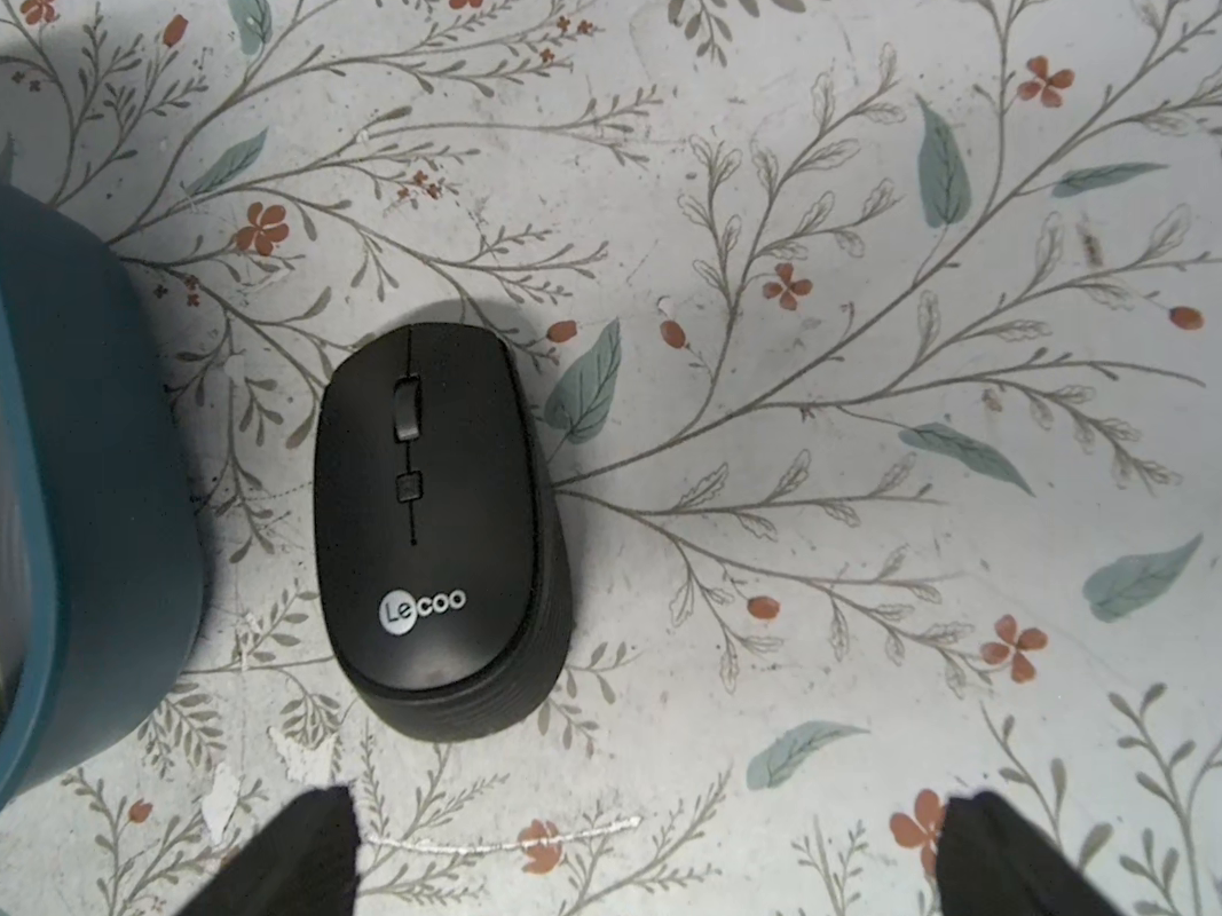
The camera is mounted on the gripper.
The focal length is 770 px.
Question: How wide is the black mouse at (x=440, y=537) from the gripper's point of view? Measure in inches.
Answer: roughly 2.3in

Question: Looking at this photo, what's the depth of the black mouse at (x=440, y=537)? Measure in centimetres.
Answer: It's roughly 18.1cm from the lens.

